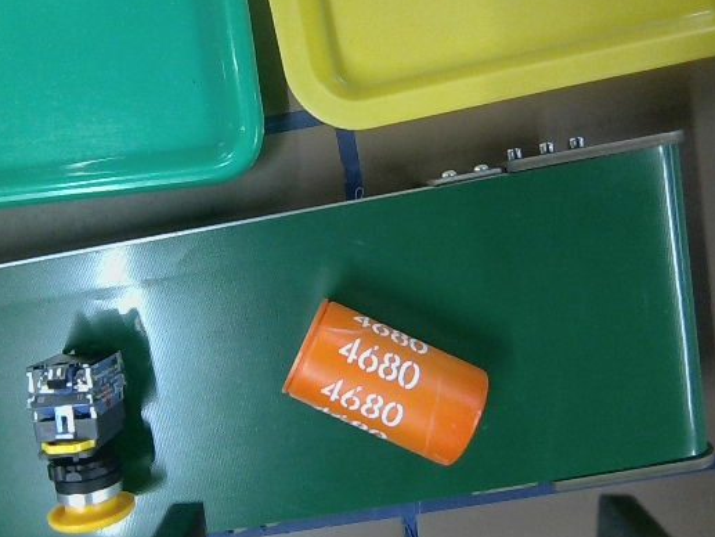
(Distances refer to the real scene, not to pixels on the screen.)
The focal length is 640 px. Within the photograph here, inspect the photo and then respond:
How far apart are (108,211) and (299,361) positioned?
16.2cm

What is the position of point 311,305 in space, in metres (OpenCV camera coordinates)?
(-0.021, 0.017, 0.299)

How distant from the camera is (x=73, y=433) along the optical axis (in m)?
0.284

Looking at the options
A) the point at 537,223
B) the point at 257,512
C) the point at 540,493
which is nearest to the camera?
the point at 537,223

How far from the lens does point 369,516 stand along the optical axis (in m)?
0.390

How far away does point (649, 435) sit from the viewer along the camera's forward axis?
305 millimetres

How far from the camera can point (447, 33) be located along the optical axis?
344 mm

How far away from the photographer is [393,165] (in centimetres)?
35.6

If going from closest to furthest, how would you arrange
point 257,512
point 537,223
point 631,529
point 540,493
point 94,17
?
point 631,529 → point 537,223 → point 257,512 → point 94,17 → point 540,493

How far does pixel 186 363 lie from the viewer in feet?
1.000

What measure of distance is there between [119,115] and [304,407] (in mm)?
189

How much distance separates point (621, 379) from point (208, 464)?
0.202m

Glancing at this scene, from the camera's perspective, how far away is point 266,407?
307 millimetres

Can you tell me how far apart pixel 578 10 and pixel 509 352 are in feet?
0.605

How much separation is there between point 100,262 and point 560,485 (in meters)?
0.243

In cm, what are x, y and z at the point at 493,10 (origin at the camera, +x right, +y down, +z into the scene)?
(7.1, -13.6, 34.1)

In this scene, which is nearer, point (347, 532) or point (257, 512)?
point (257, 512)

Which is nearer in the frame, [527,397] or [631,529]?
[631,529]

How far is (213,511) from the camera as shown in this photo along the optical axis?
1.034ft

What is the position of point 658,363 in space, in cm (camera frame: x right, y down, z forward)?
(14.0, 4.4, 30.1)

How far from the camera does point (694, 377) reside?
0.302m

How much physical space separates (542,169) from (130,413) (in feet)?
0.736

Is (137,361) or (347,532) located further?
(347,532)
